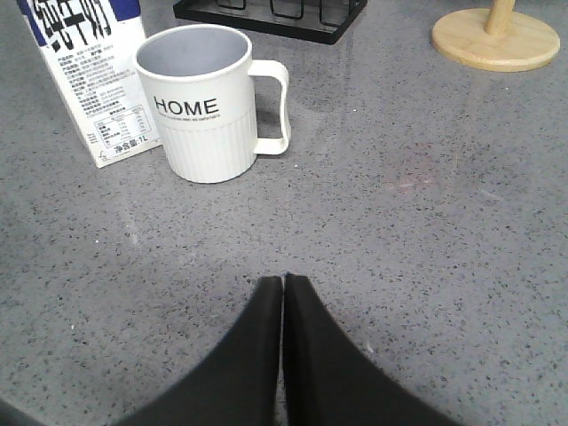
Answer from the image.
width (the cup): 10.2 centimeters
